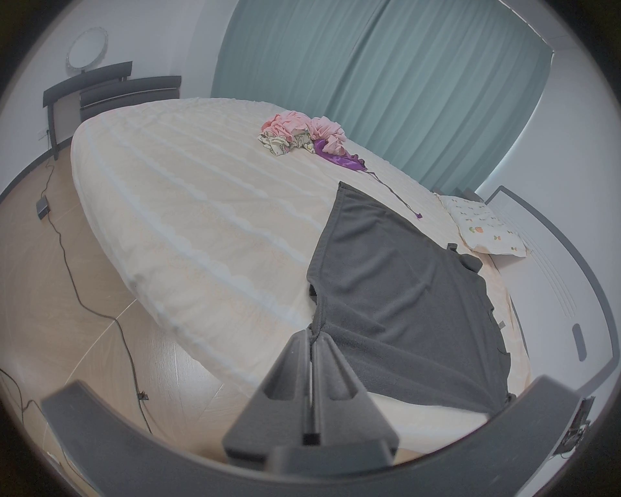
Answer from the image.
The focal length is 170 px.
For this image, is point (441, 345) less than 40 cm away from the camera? Yep.
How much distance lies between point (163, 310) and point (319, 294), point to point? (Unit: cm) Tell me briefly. Best guess: 16.4 cm.
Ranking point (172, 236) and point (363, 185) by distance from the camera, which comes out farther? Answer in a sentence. Point (363, 185) lies farther out.
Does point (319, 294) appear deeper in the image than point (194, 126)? Nope.
